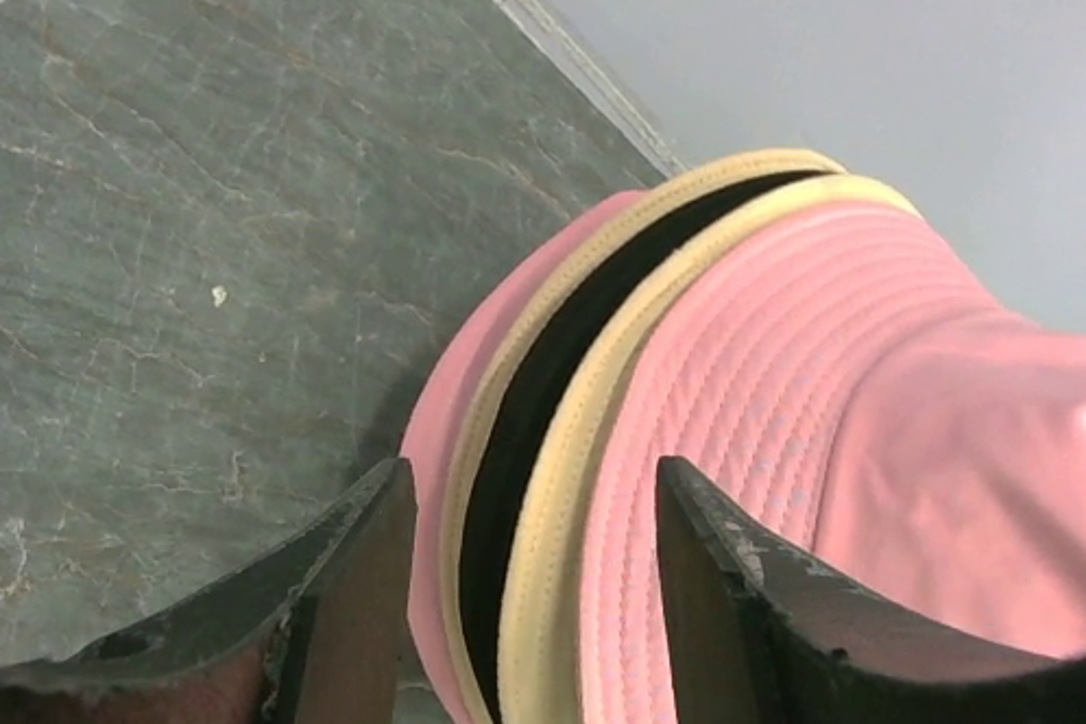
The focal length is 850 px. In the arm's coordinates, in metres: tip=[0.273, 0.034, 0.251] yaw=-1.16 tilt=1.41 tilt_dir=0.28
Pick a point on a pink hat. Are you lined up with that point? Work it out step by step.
Pink hat: at (1004, 474)
Going straight down, the gripper lands at: (138, 654)
Error right in the picture ≈ 0.123 m
Error up in the picture ≈ 0.019 m
Picture right, in the arm's axes = (cos(yaw), sin(yaw)) = (cos(-1.16), sin(-1.16)) = (0.399, -0.917)
Picture up, in the arm's axes = (-sin(yaw), cos(yaw)) = (0.917, 0.399)
Move = error right × picture right + error up × picture up = 0.123 × (0.399, -0.917) + 0.019 × (0.917, 0.399) = (0.067, -0.105) m
Target = tip + move = (0.273, 0.034) + (0.067, -0.105) = (0.340, -0.071) m
Length of the move = √(0.067² + (-0.105)²) = 0.125 m
Lined up (within 0.02 m)? 0.125 ≥ 0.02, so no
